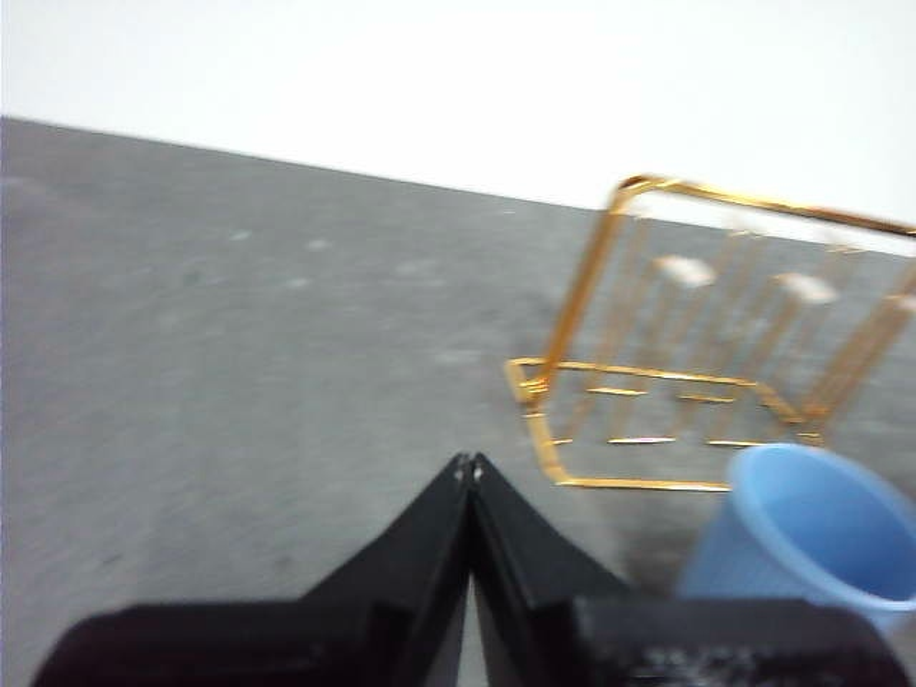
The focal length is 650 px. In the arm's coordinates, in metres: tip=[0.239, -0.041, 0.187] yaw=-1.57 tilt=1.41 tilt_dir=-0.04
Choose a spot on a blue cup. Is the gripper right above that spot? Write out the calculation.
Blue cup: pixel (809, 525)
Going straight down, the gripper lands: below the image
Gap right in the image ≈ 0.186 m
Gap up in the image ≈ 0.119 m
Image right, in the arm's axes = (cos(yaw), sin(yaw)) = (cos(-1.57), sin(-1.57)) = (0.001, -1.000)
Image up, in the arm's axes = (-sin(yaw), cos(yaw)) = (1.000, 0.001)
Move = gap right × image right + gap up × image up = 0.186 × (0.001, -1.000) + 0.119 × (1.000, 0.001) = (0.119, -0.186) m
Target = tip + move = (0.239, -0.041) + (0.119, -0.186) = (0.358, -0.227) m
Length of the move = √(0.119² + (-0.186)²) = 0.221 m
Lined up (within 0.02 m)? 0.221 ≥ 0.02, so no
